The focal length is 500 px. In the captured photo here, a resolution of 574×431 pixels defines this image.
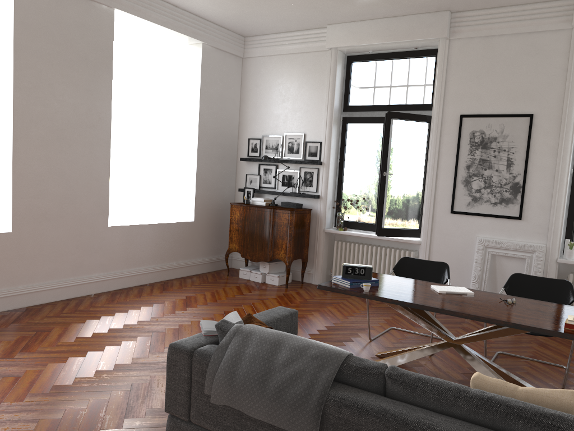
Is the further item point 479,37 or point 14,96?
point 479,37

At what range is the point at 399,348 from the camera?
5.16m

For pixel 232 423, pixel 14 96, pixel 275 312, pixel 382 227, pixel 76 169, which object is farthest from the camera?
pixel 382 227

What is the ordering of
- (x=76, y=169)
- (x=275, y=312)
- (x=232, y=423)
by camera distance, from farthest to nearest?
(x=76, y=169) → (x=275, y=312) → (x=232, y=423)

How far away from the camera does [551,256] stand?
241 inches

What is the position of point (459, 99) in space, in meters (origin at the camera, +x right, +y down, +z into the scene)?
(2.31, -1.70, 6.65)

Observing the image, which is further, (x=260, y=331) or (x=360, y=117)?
(x=360, y=117)

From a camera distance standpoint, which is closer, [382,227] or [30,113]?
[30,113]

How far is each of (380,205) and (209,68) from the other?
3489 millimetres

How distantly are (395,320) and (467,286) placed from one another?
49.5 inches

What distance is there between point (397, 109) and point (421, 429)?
232 inches

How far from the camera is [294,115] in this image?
26.4 feet

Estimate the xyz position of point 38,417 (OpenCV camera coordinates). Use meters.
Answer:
(-1.65, 1.27, 3.30)

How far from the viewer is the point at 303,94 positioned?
793 cm

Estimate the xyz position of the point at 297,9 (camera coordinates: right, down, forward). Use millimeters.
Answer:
(144, -3006, 6908)

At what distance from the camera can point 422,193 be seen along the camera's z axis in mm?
7178

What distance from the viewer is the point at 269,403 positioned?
257 centimetres

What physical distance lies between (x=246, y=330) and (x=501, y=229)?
468 centimetres

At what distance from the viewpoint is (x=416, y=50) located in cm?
718

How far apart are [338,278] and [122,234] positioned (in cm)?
358

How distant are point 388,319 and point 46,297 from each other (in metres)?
4.17

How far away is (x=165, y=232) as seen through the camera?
746 cm

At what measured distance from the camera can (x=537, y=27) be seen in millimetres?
6081
